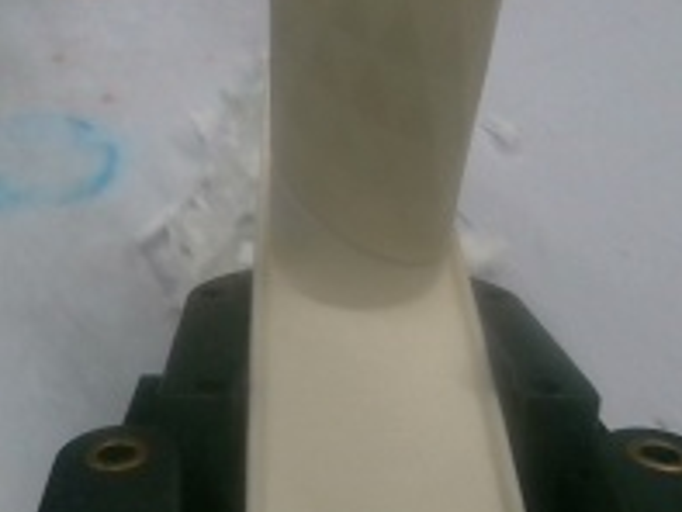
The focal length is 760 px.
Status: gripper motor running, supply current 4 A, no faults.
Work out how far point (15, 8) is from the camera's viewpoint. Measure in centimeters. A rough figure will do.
28
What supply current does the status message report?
The reported supply current is 4 A.
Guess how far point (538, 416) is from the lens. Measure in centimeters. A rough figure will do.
8
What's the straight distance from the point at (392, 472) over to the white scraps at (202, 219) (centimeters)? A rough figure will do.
16
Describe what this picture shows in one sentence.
A pale cream gripper with black parts on either side is over a whitish surface that has small white bits and a blue curved mark on it.
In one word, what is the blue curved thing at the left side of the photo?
Marking
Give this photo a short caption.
Gripper above a whitish surface
